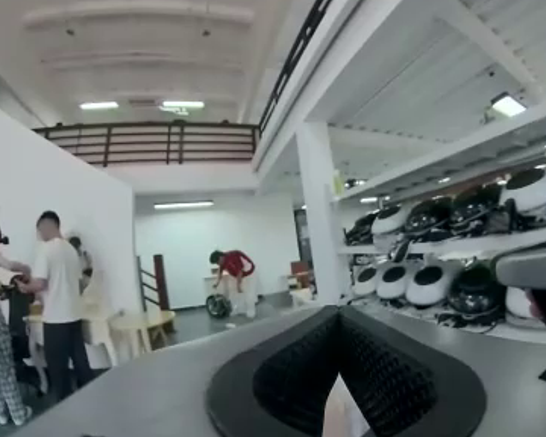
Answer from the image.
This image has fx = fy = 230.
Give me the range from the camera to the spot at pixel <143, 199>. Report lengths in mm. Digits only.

4955

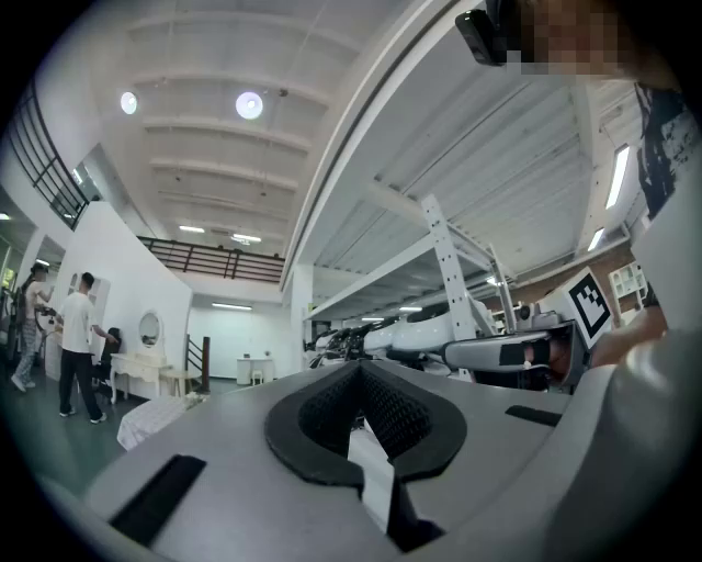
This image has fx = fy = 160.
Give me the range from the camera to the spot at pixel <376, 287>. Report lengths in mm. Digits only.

855

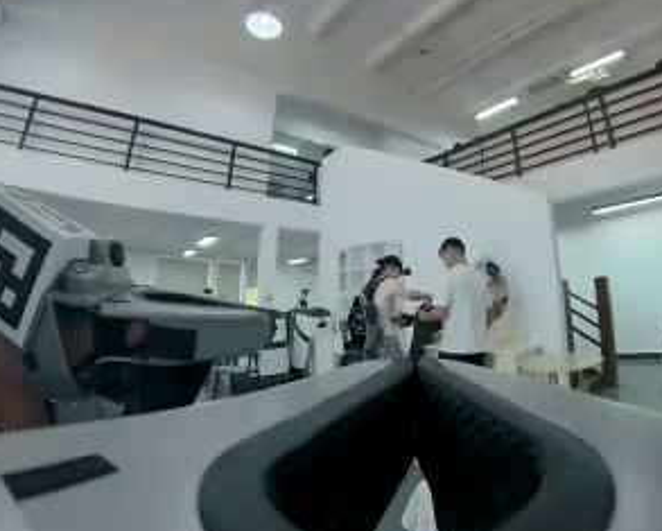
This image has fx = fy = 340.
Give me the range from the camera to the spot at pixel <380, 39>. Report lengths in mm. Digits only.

6062

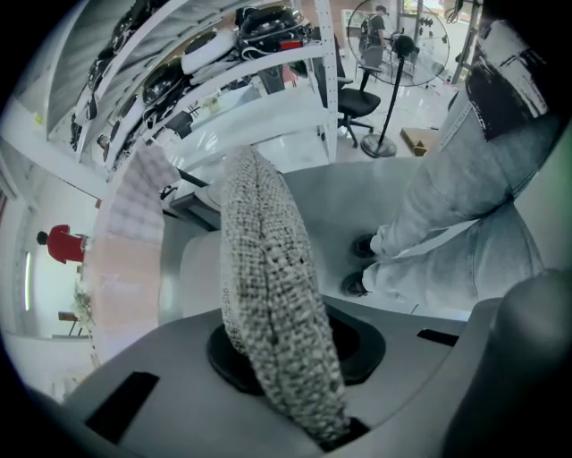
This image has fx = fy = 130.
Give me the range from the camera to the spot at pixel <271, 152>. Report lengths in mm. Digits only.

1247

